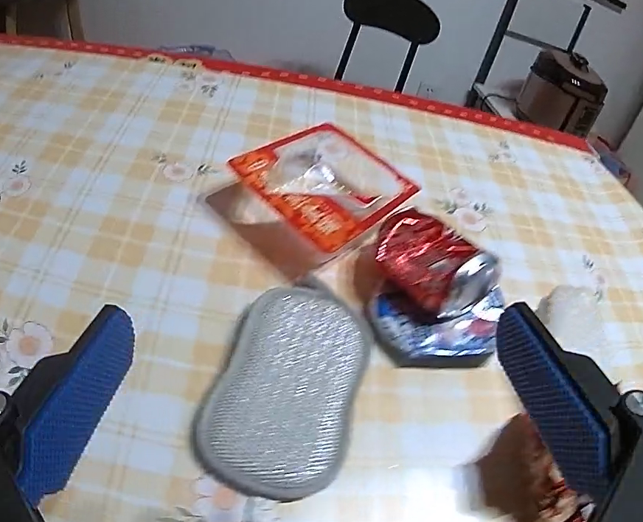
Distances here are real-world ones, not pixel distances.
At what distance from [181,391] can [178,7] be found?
124.9 centimetres

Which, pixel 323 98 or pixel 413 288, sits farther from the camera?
pixel 323 98

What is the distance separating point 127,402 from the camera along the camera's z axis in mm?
279

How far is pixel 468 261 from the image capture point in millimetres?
329

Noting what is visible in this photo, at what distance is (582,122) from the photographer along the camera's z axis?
4.026 ft

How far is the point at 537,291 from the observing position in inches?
16.91

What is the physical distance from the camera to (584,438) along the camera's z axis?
70 millimetres

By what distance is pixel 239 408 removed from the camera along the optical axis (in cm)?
27.9

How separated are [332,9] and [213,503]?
135.4 cm

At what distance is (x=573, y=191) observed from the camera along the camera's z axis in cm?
57.1

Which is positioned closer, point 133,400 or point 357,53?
point 133,400

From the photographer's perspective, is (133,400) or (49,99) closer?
(133,400)

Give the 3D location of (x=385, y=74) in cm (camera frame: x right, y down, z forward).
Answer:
(22.5, -64.3, 147.3)

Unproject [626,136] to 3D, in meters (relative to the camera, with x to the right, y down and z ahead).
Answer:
(1.426, -0.517, 1.709)

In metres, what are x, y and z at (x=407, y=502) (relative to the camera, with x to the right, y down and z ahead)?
(0.057, 0.166, 0.274)

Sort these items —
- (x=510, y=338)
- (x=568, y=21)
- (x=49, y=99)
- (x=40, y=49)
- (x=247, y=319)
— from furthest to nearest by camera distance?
1. (x=568, y=21)
2. (x=40, y=49)
3. (x=49, y=99)
4. (x=247, y=319)
5. (x=510, y=338)

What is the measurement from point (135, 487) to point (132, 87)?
46.8cm

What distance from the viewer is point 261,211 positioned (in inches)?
16.65

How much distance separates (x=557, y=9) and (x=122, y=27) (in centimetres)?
151.4

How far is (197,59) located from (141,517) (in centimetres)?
58.0

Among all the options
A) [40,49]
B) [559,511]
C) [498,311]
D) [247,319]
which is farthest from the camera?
[40,49]

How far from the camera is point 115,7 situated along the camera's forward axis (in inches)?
43.91

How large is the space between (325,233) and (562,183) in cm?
41.5
